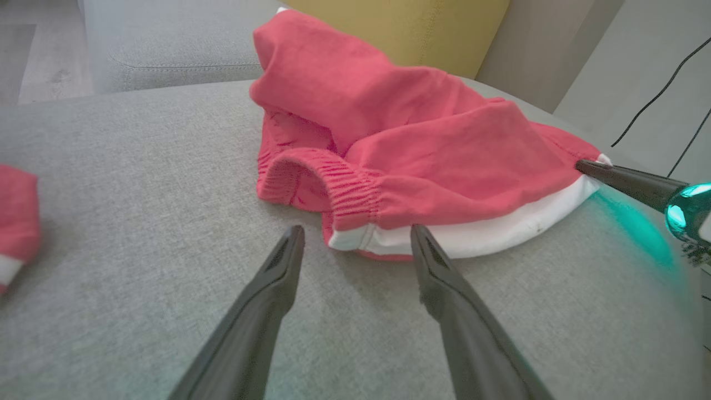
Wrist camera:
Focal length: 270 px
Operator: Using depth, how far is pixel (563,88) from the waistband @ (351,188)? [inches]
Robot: 40.6
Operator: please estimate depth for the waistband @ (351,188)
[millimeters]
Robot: 112
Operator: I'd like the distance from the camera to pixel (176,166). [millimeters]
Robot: 160
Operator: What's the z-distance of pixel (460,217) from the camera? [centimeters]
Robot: 14.4
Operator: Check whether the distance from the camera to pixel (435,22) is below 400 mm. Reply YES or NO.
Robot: NO
